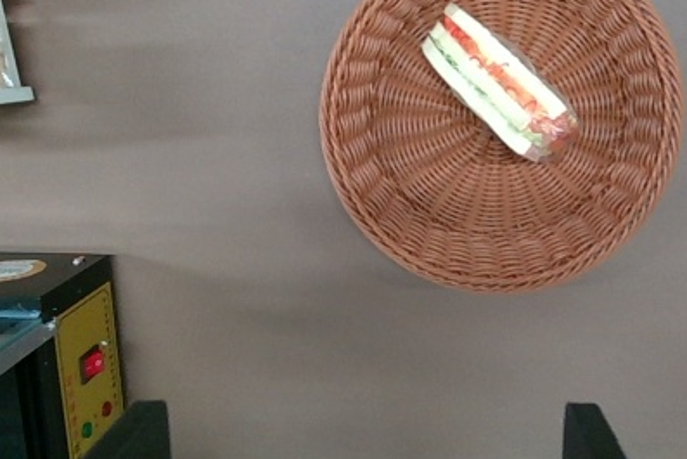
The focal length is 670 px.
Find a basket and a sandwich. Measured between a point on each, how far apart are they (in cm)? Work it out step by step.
Basket: at (371, 189), depth ≈ 58.3 cm
Sandwich: at (497, 85), depth ≈ 49.2 cm
Gap in the image plane ≈ 12.4 cm
Depth gap = 58.3 - 49.2 = 9.1 cm
Straight-line distance = √(gap in the image plane² + depth gap²) = √(12.4² + 9.1²) = 15.4 cm
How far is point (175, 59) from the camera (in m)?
0.600
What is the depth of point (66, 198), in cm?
63.3
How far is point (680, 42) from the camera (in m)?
0.579
